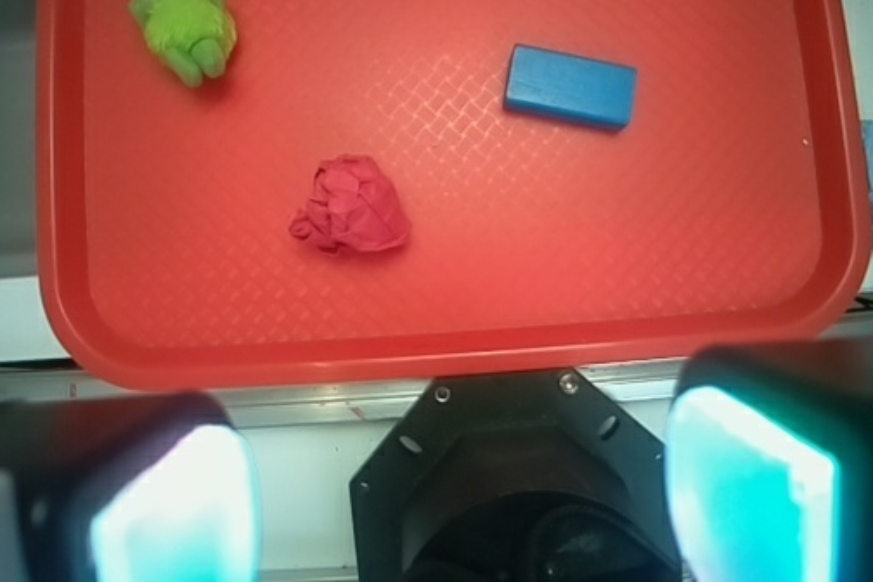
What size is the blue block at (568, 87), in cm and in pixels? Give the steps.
True size ≈ 6.0 cm
Edges: (508, 75), (632, 101)
Size in the image = √((632 - 508)² + (101 - 75)²) = 127 px
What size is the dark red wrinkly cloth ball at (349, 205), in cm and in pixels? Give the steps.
True size ≈ 4.1 cm
Edges: (349, 156), (349, 252)
Size in the image = 252 - 156 = 96 px
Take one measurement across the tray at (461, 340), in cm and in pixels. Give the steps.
True size ≈ 39.7 cm
Edges: (38, 105), (847, 62)
Size in the image = √((847 - 38)² + (105 - 62)²) = 810 px
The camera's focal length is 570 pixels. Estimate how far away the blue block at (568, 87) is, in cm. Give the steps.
Distance from the camera = focal length × true size / size in the image = 570 × 6.0 / 127 = 26.9 cm
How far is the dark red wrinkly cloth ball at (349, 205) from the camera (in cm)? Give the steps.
Distance from the camera = focal length × true size / size in the image = 570 × 4.1 / 96 = 24.3 cm
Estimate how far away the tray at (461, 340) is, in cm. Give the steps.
Distance from the camera = focal length × true size / size in the image = 570 × 39.7 / 810 = 27.9 cm
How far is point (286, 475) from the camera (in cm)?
27.5
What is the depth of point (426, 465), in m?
0.250
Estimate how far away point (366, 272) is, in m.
0.275
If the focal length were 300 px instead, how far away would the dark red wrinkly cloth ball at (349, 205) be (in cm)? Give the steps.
Distance from the camera = focal length × true size / size in the image = 300 × 4.1 / 96 = 12.8 cm
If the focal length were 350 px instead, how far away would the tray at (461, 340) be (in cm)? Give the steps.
Distance from the camera = focal length × true size / size in the image = 350 × 39.7 / 810 = 17.2 cm
